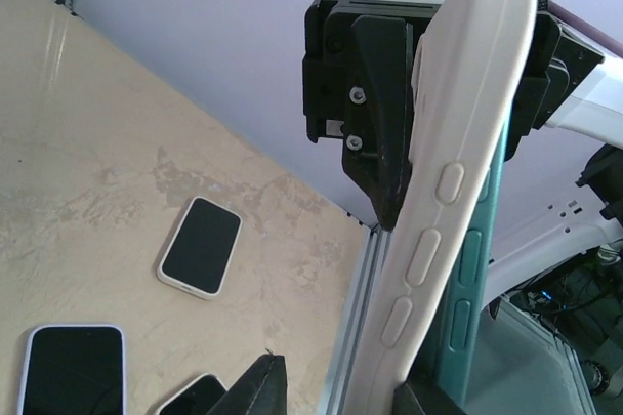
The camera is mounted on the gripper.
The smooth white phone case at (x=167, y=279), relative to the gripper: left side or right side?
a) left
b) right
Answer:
a
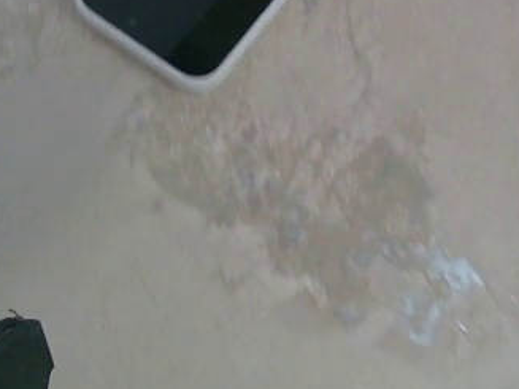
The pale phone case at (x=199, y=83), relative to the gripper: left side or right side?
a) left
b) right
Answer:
a
